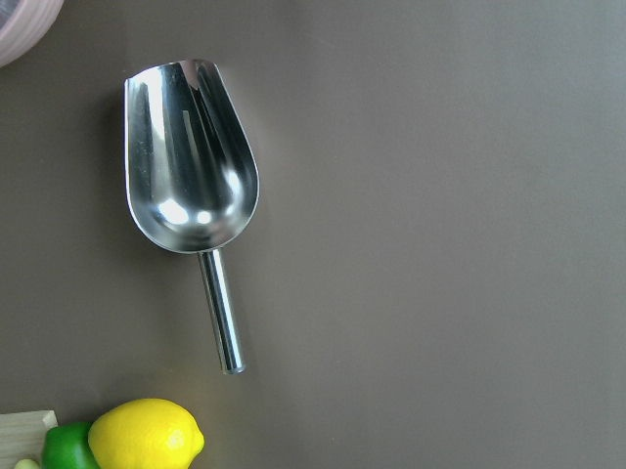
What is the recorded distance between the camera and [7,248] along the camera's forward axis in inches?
14.89

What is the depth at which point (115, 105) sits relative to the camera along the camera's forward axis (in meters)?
0.358

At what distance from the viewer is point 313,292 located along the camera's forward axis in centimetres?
38.8

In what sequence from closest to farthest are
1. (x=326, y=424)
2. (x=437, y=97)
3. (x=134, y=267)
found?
(x=437, y=97), (x=134, y=267), (x=326, y=424)

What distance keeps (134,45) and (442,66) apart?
240 mm

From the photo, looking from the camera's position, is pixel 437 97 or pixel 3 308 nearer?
pixel 437 97

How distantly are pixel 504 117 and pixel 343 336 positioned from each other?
225 mm

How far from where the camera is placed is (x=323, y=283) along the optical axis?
38.7 cm

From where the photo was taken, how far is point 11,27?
0.254m

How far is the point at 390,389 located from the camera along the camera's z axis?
1.333ft

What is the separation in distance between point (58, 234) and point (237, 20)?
22.8cm

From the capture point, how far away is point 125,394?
15.90 inches

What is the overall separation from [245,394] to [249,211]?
0.177 metres

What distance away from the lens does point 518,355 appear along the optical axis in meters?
0.402

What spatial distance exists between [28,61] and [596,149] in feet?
1.501

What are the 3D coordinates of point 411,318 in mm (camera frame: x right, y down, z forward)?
(84, 74, 394)

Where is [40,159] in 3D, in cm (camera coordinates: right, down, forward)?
(-22.1, -5.9, 36.5)

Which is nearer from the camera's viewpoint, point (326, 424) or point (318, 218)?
point (318, 218)

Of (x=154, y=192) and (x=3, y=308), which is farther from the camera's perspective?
(x=3, y=308)

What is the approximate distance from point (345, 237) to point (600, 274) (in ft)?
0.727

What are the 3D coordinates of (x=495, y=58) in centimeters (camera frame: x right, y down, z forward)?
(14.2, -13.7, 35.4)

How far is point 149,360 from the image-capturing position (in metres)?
0.398

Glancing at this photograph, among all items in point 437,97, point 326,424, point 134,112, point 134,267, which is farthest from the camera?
point 326,424
